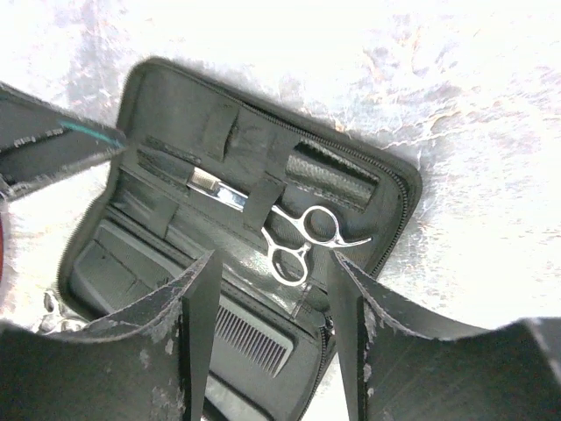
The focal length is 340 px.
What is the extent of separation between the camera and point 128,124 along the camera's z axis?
266mm

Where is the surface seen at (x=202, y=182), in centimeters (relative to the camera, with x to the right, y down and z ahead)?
(-5.3, -2.0, 23.9)

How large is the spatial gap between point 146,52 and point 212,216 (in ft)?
0.461

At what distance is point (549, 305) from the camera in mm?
176

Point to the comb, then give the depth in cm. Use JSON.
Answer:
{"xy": [255, 343], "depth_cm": 23.1}

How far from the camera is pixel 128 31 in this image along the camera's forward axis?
0.886ft

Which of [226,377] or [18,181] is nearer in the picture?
[18,181]

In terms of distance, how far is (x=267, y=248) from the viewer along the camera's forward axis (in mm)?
227

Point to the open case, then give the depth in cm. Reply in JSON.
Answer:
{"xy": [176, 115], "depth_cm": 24.6}

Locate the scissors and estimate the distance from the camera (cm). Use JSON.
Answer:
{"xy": [303, 230], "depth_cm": 20.9}

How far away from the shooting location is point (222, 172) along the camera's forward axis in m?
0.235

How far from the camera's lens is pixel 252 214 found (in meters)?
0.221

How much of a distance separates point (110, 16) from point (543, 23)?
295 mm

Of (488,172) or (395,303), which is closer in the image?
(395,303)

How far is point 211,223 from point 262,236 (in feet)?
0.135

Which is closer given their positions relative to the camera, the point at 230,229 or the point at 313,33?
the point at 313,33

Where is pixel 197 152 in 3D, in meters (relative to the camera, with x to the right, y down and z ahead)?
(-0.057, -0.042, 0.241)

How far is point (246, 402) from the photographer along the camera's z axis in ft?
0.741

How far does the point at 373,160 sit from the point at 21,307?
1.281 feet

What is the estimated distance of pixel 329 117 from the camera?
21.3 cm
